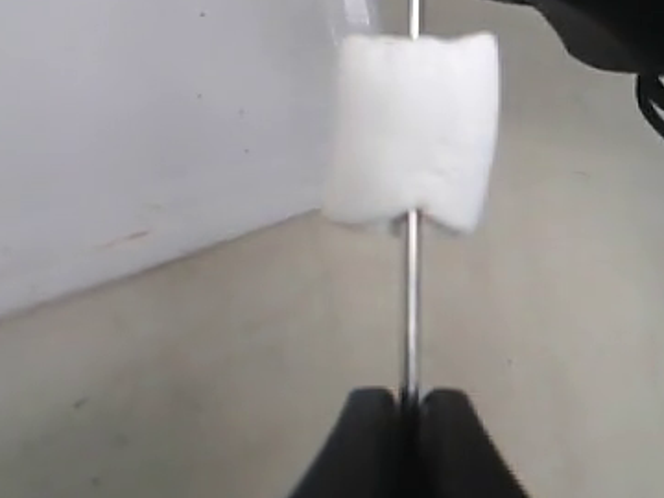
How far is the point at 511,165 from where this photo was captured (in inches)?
15.92

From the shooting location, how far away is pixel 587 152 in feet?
1.571

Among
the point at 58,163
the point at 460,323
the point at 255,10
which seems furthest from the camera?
the point at 460,323

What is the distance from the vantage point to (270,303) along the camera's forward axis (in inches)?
10.65

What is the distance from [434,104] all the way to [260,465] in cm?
17.6

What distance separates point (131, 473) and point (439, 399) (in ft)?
0.441

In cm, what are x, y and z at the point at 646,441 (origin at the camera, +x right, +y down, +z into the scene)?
(17.4, 10.7, 49.8)

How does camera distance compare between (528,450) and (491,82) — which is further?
(528,450)

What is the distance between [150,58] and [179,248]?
5.0 centimetres

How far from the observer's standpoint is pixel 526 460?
385 millimetres

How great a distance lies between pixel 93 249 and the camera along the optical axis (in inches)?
8.65

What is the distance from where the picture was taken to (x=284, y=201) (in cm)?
27.5

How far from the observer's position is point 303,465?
27.5 centimetres

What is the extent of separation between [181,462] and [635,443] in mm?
322

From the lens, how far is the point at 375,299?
12.27 inches

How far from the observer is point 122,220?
22.8cm

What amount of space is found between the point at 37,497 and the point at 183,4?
131mm

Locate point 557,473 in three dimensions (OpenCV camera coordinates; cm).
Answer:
(10.2, 10.1, 40.7)

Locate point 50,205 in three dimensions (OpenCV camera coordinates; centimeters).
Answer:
(-6.4, -1.0, 21.3)

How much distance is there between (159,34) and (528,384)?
0.757ft

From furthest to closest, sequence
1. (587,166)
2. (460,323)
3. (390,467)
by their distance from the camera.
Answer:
(587,166)
(460,323)
(390,467)

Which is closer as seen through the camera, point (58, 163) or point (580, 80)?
point (58, 163)

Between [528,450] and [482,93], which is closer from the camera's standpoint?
[482,93]
